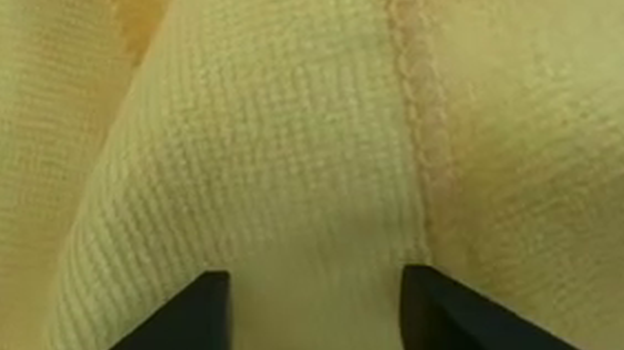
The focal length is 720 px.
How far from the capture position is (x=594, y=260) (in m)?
0.109

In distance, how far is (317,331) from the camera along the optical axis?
112 millimetres

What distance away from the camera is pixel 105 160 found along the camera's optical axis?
10.7cm

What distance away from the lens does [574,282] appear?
0.111 m

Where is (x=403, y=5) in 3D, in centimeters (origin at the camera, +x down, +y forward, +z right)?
(-2.4, 10.5, 1.3)

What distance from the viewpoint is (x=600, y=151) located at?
103 mm

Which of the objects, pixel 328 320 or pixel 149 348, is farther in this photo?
pixel 328 320

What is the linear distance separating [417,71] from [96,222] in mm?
52

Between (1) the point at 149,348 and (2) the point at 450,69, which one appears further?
(2) the point at 450,69

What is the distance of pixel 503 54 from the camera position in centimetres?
10.6

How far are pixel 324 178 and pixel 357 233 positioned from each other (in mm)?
10

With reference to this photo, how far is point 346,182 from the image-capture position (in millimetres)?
103

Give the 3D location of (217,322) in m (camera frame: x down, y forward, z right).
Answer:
(0.018, 0.088, -0.012)

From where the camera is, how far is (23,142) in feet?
0.416

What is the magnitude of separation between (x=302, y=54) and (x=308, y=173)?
0.055ft

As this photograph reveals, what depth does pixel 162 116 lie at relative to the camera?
0.101 metres

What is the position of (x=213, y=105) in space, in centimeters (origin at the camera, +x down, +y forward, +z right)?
(-1.0, 10.0, -1.4)

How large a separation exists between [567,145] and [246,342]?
55 mm

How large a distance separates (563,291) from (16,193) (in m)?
0.093
